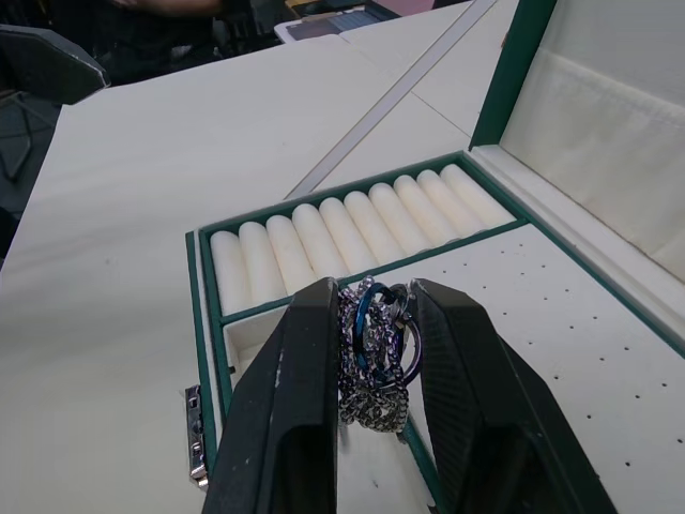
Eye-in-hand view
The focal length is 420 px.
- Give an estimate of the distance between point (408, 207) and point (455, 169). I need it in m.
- Just about 0.038 m.
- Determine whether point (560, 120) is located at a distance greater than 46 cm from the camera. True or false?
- False
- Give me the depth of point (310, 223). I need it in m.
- Around 0.212 m.
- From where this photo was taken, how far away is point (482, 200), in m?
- The camera is 0.208 m from point (482, 200).
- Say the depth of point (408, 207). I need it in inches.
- The camera is 8.5 in from point (408, 207).
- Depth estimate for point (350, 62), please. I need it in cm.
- Close to 53.8 cm.
